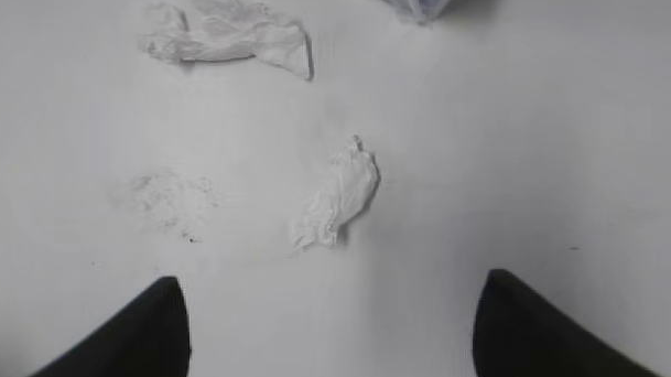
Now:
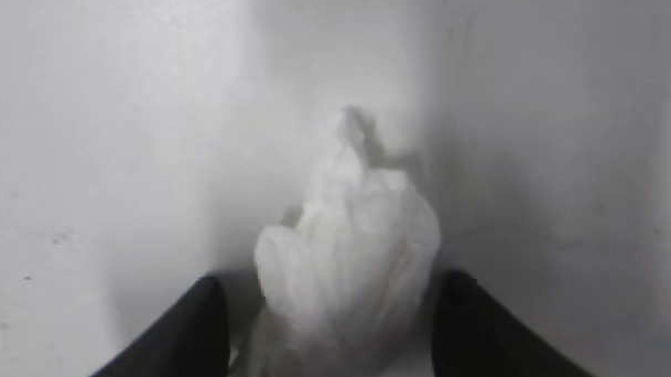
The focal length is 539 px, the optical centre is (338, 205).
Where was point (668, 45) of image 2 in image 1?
[471, 98]
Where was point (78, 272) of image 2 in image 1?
[249, 165]
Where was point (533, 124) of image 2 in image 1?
[427, 121]
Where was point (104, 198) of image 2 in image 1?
[267, 135]
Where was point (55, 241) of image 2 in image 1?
[243, 151]
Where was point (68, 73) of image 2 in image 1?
[267, 87]
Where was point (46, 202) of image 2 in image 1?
[245, 134]
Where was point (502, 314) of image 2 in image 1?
on the gripper
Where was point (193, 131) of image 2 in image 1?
[305, 112]
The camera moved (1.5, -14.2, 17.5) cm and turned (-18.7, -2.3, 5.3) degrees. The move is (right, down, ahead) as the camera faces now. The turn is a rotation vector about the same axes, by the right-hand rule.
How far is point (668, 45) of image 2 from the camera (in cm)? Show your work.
Match in image 1: (471, 98)
Lens distortion: small
Corrected for the turn = (471, 98) rotated by (18.7, 2.3, -5.3) degrees = (493, -123)
Parallax in x = 493 - 668 = -175 px
Pixels from centre = 493 - 338 = 155 px
Depth = (focal length · move right - pixels from centre · move ahead) / parallax = (539 · 1.5 - 155 · 17.5) / (-175) = (808.5 - 2712.5) / (-175) = -1904 / (-175) = 10.9 cm
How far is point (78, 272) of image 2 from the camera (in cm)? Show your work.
Match in image 1: (249, 165)
Lens distortion: small
Corrected for the turn = (249, 165) rotated by (18.7, 2.3, -5.3) degrees = (253, -14)
Parallax in y = -14 - 272 = -286 px
Pixels from centre = -14 - 205 = -219 px
Depth = (focal length · move down - pixels from centre · move ahead) / parallax = (539 · (-14.2) - (-219) · 17.5) / (-286) = (-7653.8 - (-3832.5)) / (-286) = -3821.3 / (-286) = 13.4 cm
